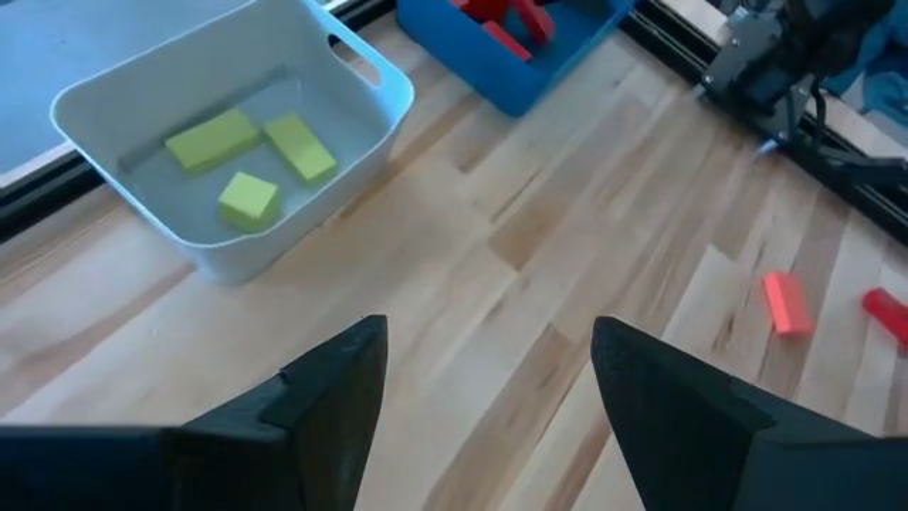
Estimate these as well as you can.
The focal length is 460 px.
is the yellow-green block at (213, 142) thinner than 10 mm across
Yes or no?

No

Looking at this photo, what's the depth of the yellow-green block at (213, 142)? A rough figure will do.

346 mm

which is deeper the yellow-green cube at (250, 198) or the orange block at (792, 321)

The orange block

